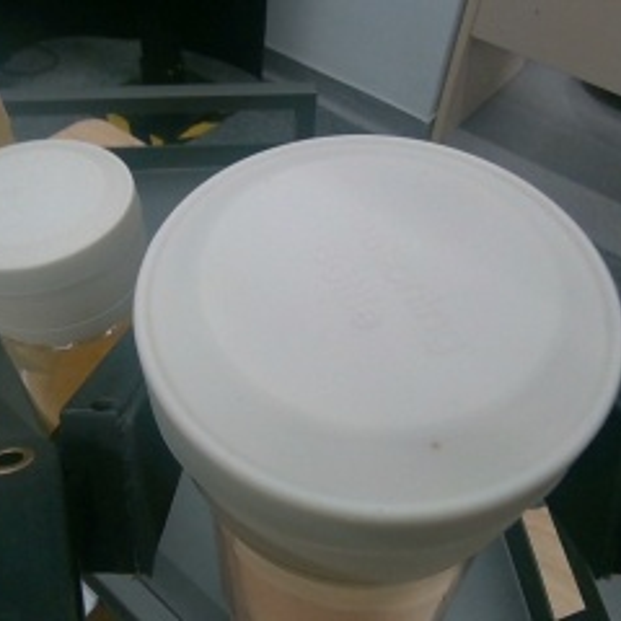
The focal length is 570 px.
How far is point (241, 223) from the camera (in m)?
0.074
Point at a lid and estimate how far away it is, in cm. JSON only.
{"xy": [34, 218], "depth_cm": 14.4}
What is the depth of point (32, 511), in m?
0.058
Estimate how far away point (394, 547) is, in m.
0.056
